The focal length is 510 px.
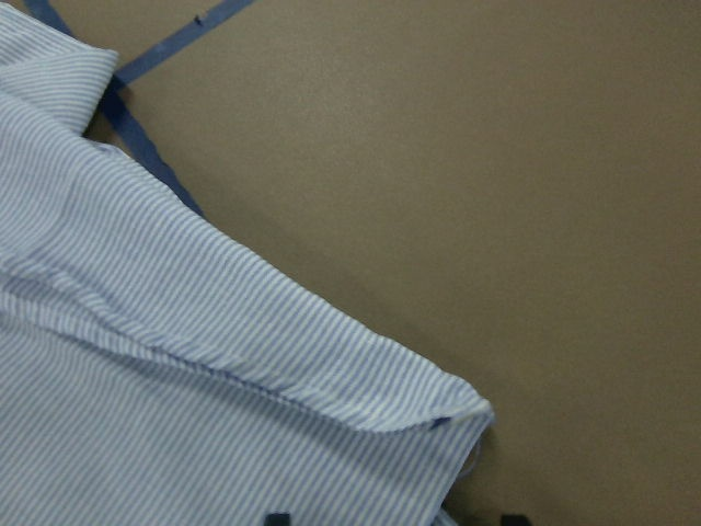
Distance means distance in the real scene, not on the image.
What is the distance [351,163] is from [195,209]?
6.1 centimetres

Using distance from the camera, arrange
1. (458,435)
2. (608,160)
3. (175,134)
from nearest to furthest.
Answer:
1. (458,435)
2. (608,160)
3. (175,134)

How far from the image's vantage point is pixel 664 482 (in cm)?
14.9

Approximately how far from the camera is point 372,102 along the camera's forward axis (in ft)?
0.652

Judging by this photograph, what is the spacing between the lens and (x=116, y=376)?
173mm

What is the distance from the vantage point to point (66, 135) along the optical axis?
0.185 m

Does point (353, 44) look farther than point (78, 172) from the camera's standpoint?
Yes

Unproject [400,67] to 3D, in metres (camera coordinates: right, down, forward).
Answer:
(0.019, -0.078, 0.203)

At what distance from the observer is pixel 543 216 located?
176 millimetres

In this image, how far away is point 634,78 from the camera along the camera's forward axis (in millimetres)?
190

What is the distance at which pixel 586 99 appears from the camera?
18.8 cm

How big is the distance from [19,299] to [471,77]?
0.186 meters

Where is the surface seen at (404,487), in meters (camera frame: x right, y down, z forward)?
(0.016, 0.068, 0.153)

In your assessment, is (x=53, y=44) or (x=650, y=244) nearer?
(x=650, y=244)

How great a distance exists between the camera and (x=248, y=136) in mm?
198

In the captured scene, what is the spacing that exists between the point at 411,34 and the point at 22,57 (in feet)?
0.535

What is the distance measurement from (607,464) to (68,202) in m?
0.198

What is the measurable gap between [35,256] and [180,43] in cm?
10.5

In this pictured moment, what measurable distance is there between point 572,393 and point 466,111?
108 mm

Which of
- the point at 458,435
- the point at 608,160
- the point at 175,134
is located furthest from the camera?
the point at 175,134

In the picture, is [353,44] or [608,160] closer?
[608,160]

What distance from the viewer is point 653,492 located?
14.8cm

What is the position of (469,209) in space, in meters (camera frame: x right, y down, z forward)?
(0.042, -0.018, 0.181)
